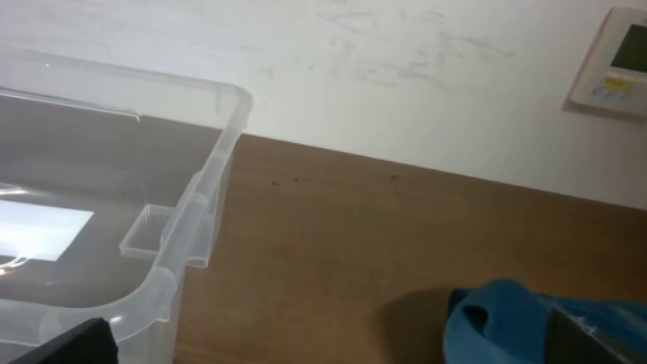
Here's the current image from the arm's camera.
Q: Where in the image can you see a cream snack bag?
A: cream snack bag not visible
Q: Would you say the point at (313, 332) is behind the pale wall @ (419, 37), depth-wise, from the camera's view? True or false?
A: false
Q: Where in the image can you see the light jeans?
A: not in the image
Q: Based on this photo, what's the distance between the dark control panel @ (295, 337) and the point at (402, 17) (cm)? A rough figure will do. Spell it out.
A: not in this picture
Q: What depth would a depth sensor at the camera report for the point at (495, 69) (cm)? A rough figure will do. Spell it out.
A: fifty-nine centimetres
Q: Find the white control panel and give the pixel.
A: (646, 64)
